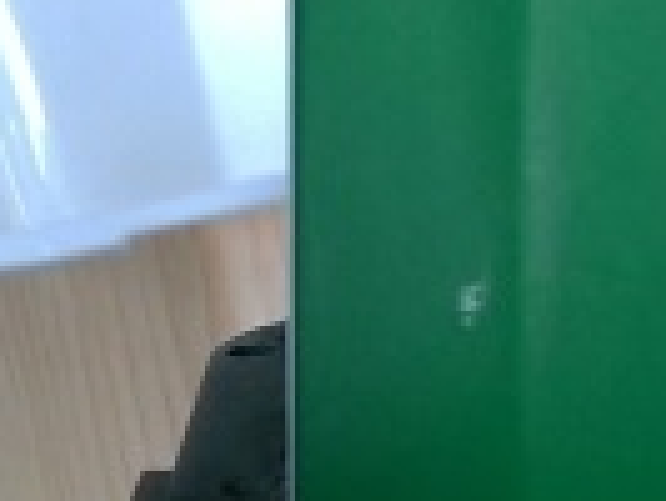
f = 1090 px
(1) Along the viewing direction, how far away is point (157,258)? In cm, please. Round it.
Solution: 36 cm
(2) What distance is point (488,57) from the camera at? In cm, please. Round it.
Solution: 7 cm
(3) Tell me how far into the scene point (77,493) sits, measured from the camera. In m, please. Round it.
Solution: 0.35 m
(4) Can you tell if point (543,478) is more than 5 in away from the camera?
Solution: no
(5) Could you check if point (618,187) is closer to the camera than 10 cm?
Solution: yes
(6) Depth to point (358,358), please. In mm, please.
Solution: 70 mm
